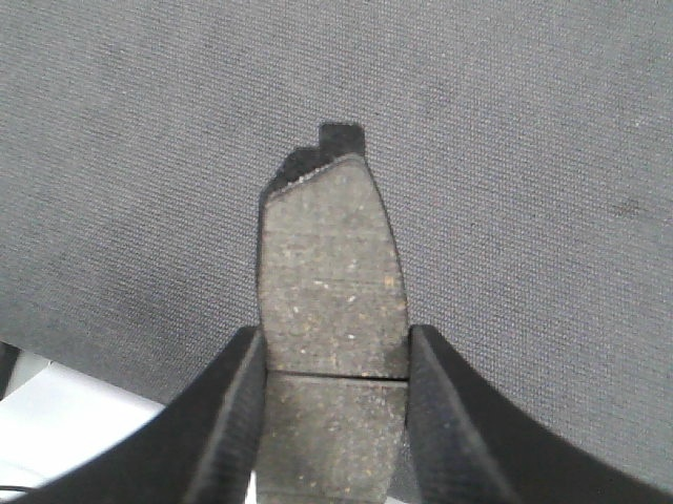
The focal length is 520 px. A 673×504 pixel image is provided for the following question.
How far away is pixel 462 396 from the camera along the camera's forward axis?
85mm

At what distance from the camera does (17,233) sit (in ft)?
0.888

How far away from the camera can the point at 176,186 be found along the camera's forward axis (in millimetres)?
263

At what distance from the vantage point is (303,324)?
11.0 cm

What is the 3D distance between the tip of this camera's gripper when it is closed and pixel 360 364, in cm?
0.9

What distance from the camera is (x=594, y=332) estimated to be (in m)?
0.238

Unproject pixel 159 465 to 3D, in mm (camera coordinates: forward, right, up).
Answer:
(65, -22, -29)

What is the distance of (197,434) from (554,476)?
0.154ft

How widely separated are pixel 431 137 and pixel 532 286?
8.5cm

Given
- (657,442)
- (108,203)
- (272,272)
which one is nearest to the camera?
(272,272)

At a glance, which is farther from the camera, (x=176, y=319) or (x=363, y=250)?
(x=176, y=319)

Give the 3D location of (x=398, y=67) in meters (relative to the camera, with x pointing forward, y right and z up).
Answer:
(0.251, 0.030, 0.081)

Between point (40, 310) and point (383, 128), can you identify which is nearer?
point (383, 128)

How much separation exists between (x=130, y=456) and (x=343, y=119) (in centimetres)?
20.7

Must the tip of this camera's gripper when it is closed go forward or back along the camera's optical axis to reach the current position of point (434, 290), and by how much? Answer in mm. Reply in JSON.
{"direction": "forward", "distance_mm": 126}

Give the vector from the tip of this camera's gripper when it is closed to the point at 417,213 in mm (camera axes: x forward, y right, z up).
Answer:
(129, 39, 41)

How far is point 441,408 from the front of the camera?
8.9 cm

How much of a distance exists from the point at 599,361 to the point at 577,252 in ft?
0.165

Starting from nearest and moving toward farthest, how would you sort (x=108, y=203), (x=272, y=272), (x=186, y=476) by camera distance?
(x=186, y=476) → (x=272, y=272) → (x=108, y=203)

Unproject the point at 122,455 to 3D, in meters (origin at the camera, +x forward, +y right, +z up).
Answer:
(0.068, -0.028, -0.028)

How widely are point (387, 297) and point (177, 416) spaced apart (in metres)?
0.049

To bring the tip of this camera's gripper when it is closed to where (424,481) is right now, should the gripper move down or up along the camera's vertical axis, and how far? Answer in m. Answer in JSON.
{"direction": "down", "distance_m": 0.019}

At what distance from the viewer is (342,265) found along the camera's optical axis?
10.8 centimetres

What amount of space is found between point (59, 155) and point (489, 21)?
227mm

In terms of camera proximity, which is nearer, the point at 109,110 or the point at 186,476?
the point at 186,476

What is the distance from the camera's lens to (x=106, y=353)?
0.884 feet

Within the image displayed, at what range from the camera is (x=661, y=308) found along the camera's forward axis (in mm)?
236
